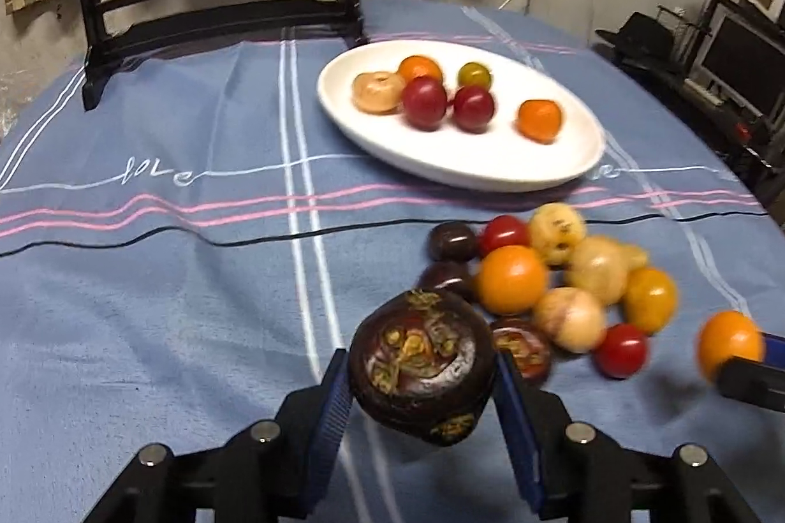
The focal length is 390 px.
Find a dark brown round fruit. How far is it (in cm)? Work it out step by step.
Pixel: (451, 240)
Edge pixels: (426, 241), (477, 241)
Apparent span = 477 - 426 = 51 px
Actual span ≈ 2.8 cm
Depth = focal length · actual span / apparent span = 390 · 2.8 / 51 = 21.4 cm
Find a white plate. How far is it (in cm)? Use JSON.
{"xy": [501, 159], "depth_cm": 30.6}
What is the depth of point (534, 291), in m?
0.198
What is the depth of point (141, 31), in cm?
33.1
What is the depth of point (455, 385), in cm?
10.2
